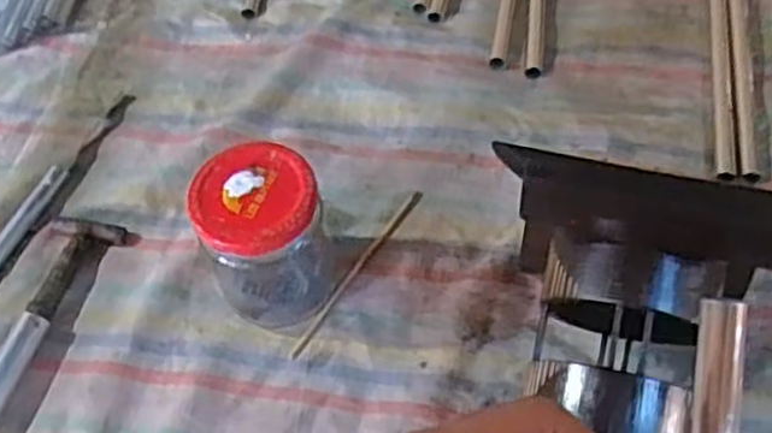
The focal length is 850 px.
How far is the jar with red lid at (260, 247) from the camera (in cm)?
45.6
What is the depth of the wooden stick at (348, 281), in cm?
50.0
